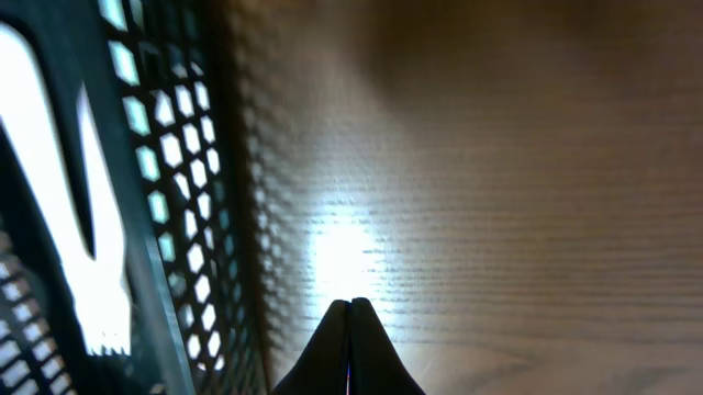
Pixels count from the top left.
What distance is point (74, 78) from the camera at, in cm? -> Roughly 15.3 cm from the viewpoint.
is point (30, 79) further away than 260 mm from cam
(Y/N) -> N
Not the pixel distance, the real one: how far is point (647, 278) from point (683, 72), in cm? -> That's roughly 9.5 cm.
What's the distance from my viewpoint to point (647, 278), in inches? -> Close to 6.7 in.
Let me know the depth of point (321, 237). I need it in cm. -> It's roughly 17.6 cm from the lens.
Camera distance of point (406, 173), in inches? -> The camera is 6.3 in from point (406, 173).
